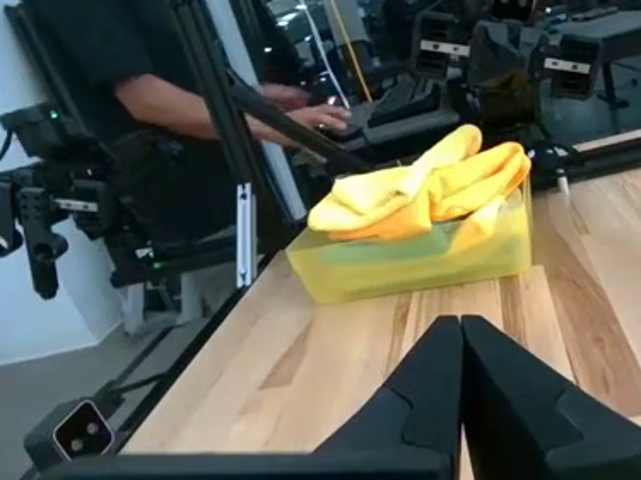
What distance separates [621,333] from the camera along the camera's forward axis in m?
0.375

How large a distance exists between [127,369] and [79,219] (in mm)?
2136

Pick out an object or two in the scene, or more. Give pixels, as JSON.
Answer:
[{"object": "person", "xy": [146, 89]}]

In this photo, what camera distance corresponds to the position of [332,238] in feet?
1.971

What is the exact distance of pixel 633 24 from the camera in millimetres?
518

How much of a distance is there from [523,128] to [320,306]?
0.356 m

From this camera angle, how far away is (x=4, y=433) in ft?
8.459

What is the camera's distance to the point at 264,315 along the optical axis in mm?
633

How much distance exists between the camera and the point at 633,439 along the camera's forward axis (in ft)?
0.182

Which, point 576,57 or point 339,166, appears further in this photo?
point 339,166

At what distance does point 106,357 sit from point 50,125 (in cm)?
246.3

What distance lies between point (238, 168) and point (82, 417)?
0.423m

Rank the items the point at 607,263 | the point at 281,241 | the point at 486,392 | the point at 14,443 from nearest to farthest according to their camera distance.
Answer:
the point at 486,392, the point at 607,263, the point at 281,241, the point at 14,443

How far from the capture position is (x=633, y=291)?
419mm

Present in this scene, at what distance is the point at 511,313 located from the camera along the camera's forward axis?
1.492ft

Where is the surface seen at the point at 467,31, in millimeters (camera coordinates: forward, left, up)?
(532, -145, 206)

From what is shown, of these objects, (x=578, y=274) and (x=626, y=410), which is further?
(x=578, y=274)

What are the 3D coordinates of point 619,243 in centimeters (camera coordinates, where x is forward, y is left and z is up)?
(50.0, -29.0, -0.3)
